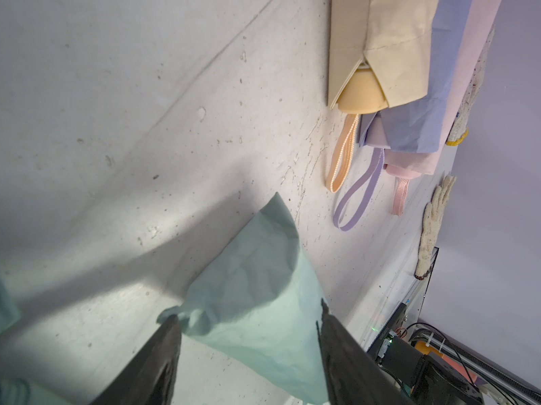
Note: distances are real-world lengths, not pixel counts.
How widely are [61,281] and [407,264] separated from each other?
523 millimetres

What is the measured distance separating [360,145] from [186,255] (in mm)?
161

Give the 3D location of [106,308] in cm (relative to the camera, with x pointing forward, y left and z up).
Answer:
(9.3, 7.1, -4.3)

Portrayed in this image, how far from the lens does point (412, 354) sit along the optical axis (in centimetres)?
44.0

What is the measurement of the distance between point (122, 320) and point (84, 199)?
0.056 metres

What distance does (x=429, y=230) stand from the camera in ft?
1.564

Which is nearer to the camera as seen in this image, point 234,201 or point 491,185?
point 234,201

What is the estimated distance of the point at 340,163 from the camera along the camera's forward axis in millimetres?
184

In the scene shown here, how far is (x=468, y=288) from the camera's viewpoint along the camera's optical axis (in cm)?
63.9

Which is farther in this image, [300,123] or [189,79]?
[300,123]

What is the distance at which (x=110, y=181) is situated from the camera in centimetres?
8.2

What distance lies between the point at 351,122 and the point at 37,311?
17.8 centimetres

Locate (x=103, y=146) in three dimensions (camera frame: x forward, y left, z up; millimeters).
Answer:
(77, 60, 19)

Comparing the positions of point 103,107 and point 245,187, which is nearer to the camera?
point 103,107

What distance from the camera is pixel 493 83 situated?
457 mm

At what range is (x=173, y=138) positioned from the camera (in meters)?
0.093

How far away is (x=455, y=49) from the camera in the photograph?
0.541 ft

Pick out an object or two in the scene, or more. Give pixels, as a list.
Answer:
- sleeve [251,280]
